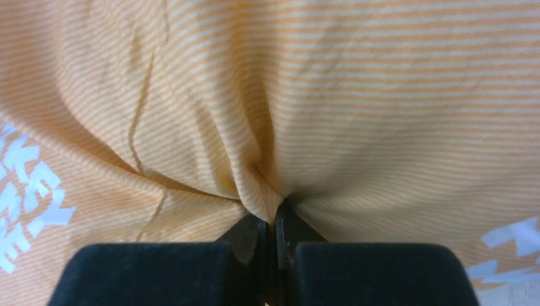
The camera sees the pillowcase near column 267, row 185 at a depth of 4.5 in.
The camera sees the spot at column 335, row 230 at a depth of 4.6 in.
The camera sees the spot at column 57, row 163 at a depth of 5.4 in.
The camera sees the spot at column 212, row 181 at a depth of 4.4 in.
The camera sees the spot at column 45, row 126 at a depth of 4.9 in.
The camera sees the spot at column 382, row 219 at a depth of 4.3 in.
